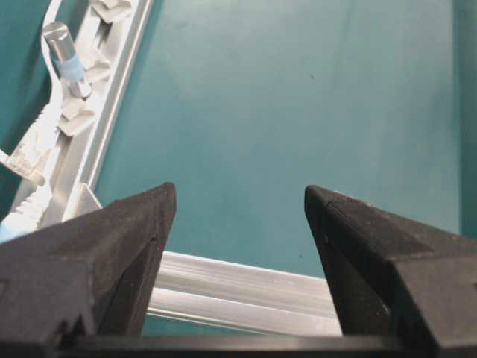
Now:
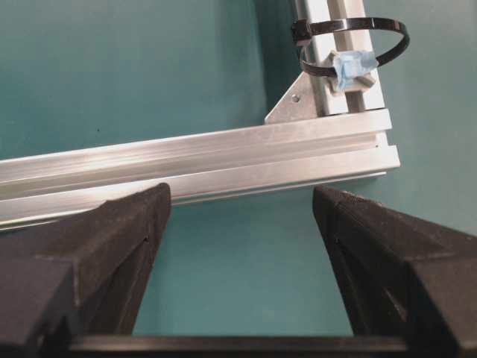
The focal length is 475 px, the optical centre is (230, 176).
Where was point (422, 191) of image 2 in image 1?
out of view
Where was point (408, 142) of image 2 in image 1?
out of view
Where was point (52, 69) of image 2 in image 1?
[272, 190]
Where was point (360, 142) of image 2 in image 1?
out of view
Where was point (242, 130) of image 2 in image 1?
hidden
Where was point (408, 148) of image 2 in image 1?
out of view
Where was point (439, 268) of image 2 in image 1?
on the gripper
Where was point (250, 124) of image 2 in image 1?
hidden
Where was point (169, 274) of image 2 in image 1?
out of view
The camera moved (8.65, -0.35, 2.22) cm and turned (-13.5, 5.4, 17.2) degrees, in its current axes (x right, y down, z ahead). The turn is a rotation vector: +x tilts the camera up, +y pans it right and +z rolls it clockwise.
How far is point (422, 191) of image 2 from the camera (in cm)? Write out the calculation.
Same point in image 1: out of view, so can't triangulate
Depth by eye ≈ 25.3 cm
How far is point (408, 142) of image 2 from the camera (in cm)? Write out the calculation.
Same point in image 1: out of view, so can't triangulate
Depth by eye ≈ 25.7 cm
